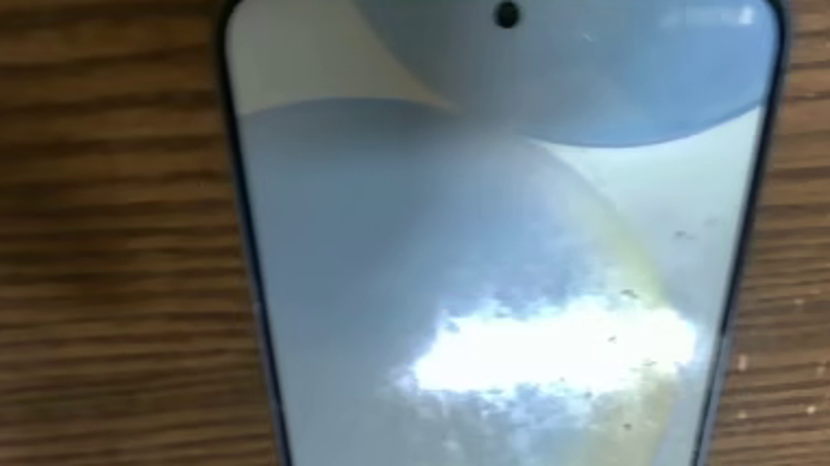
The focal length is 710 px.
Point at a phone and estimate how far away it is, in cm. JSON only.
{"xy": [504, 118], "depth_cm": 9.8}
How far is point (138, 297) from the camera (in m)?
0.115
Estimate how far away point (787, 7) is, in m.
0.098
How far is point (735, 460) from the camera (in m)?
0.142
